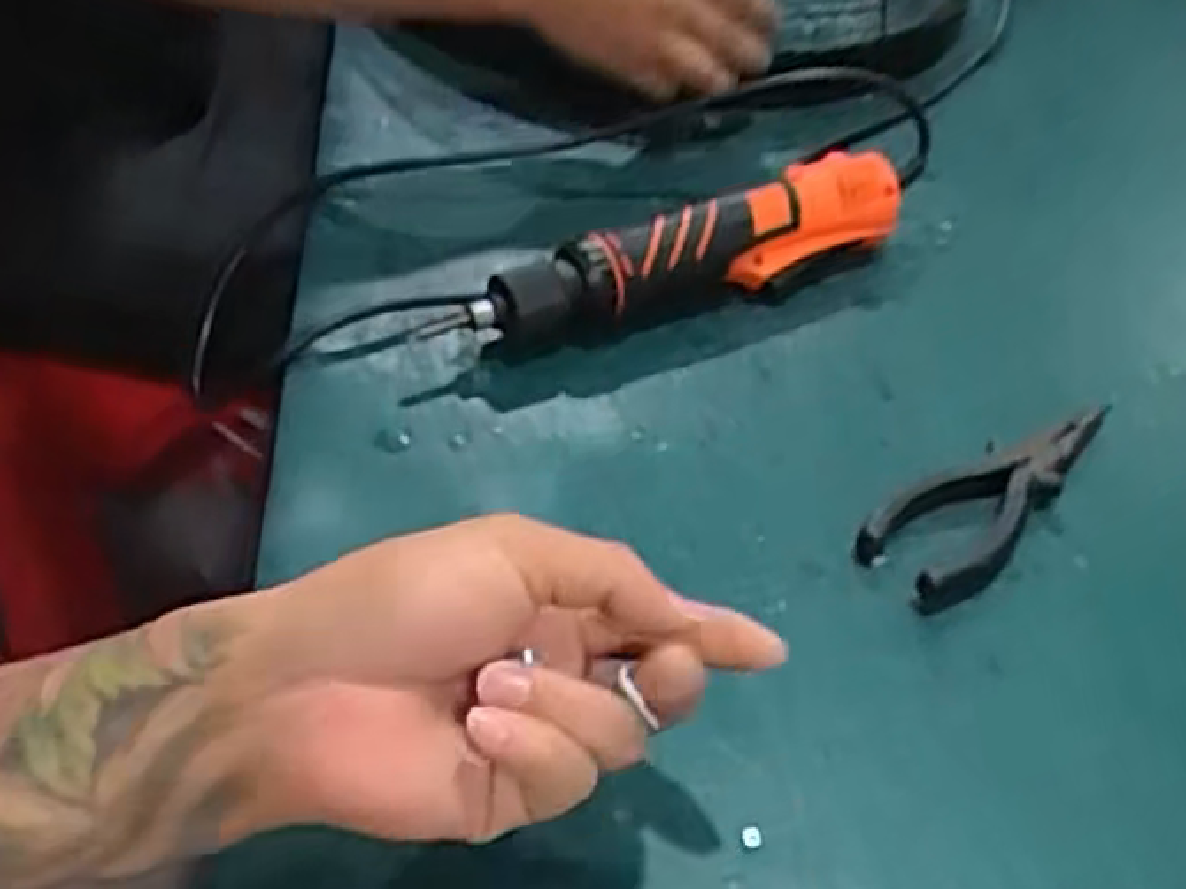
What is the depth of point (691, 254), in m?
0.578
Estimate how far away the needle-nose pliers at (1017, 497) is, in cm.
53.1
